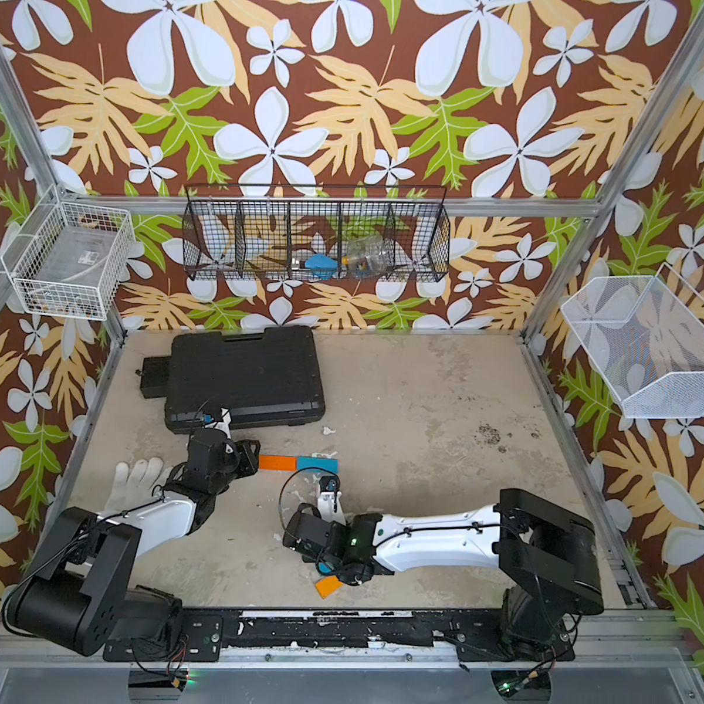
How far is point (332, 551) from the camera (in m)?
0.642
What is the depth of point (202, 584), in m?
0.817
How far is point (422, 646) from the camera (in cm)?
75.4
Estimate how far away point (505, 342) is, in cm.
123.2
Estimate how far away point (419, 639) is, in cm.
75.9
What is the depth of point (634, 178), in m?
0.886
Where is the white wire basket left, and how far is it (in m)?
(69, 262), 0.864 m
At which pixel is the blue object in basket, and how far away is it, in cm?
(323, 267), 96.1 cm
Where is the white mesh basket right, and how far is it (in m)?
(660, 353), 0.812 m
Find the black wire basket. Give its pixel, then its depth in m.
(248, 231), 0.985 m
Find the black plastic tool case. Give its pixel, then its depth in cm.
(273, 376), 103.2 cm
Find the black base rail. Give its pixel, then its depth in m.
(196, 636), 0.752 m
